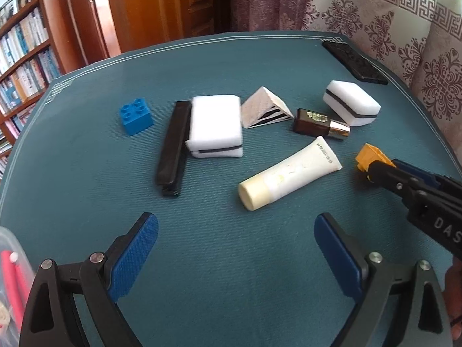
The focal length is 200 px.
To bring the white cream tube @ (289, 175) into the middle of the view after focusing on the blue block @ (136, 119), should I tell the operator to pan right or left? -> right
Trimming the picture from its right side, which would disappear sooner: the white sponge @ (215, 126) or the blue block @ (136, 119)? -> the white sponge
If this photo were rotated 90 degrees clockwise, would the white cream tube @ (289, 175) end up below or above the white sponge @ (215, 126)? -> below
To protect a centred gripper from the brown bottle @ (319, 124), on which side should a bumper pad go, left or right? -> right
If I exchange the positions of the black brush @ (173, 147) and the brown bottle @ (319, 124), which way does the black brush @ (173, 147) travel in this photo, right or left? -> right
